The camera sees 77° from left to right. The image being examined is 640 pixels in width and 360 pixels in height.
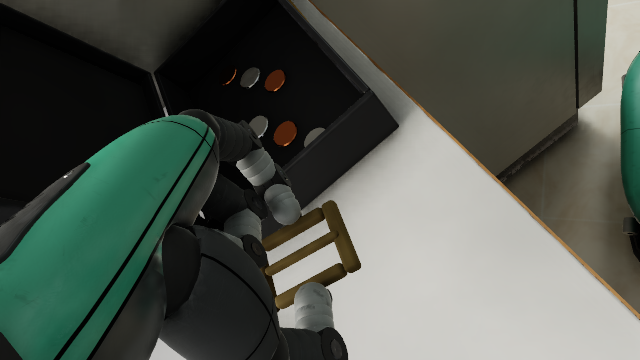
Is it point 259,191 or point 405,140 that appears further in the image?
point 405,140

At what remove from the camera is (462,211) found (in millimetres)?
261

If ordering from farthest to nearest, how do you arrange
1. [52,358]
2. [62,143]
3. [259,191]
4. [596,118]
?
1. [596,118]
2. [62,143]
3. [259,191]
4. [52,358]

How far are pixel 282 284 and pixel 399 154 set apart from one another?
135 mm

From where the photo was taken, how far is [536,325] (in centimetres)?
21.8

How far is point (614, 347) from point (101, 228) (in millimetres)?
234

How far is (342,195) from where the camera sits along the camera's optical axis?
1.030ft

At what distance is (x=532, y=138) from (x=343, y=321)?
0.95 metres

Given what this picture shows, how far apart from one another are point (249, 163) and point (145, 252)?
4.00 inches

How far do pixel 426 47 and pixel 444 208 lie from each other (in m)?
0.45

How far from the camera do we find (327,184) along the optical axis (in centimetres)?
31.9

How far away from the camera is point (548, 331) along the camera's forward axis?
21.4 centimetres

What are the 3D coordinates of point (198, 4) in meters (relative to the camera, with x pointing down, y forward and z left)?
(-0.193, 0.440, 0.133)

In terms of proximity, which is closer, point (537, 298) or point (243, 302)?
point (243, 302)

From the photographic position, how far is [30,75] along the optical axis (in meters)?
0.33

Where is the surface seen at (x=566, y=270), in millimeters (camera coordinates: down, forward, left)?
(50, 220, -135)

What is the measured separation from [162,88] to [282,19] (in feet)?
0.48

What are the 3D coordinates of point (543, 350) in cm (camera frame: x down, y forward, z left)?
(9.0, 21.2, -11.8)

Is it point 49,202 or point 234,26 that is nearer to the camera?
point 49,202

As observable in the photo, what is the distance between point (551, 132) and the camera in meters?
1.09

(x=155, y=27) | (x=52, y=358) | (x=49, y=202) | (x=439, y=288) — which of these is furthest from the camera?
(x=155, y=27)

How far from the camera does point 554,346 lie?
0.21 meters

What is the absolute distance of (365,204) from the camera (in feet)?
0.98
